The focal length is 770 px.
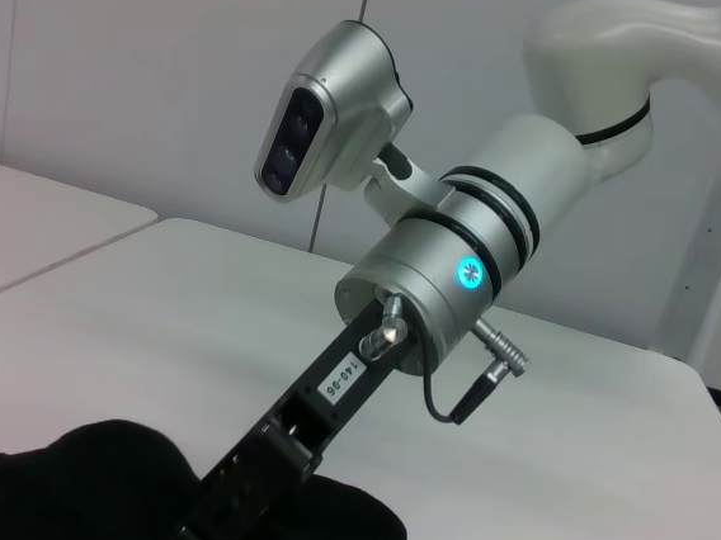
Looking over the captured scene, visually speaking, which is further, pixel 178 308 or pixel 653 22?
pixel 178 308

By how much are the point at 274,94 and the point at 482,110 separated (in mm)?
222

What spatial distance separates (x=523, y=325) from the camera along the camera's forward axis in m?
0.788

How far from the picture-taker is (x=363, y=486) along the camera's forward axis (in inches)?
17.90

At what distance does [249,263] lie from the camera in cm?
77.8

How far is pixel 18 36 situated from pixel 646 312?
0.743 m

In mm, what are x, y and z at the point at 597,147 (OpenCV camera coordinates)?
(129, -67, 428)

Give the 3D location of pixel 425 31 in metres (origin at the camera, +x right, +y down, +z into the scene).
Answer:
(0.066, -0.244, 0.794)

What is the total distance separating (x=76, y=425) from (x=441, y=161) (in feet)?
1.631

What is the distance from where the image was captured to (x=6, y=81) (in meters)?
0.870

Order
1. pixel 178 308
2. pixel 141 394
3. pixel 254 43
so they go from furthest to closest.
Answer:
pixel 254 43 > pixel 178 308 > pixel 141 394

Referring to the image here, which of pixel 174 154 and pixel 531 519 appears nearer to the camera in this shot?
pixel 531 519

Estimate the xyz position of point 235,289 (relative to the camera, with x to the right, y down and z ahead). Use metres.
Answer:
(-0.114, 0.018, 0.704)

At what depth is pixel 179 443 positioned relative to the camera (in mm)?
456

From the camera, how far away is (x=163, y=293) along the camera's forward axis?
657 millimetres

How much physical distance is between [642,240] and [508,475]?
399 millimetres

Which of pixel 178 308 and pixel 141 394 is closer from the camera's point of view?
pixel 141 394

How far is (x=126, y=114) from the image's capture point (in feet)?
2.833

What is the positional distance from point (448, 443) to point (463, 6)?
462 millimetres

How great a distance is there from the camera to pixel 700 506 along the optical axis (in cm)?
52.1

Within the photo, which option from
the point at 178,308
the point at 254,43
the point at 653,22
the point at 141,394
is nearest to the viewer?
the point at 653,22

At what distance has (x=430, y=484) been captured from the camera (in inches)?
18.61

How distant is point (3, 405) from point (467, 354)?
1.249ft
